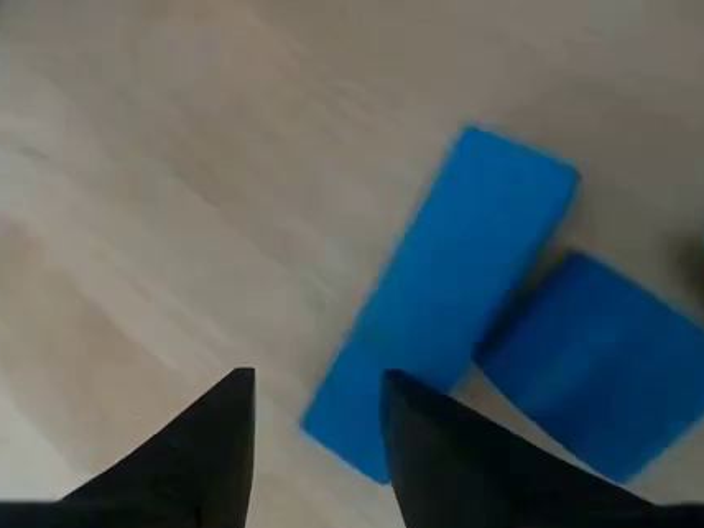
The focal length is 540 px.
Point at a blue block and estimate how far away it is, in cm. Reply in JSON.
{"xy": [494, 208], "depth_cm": 10.0}
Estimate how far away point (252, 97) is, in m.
0.136
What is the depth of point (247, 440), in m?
0.088
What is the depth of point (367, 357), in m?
0.111
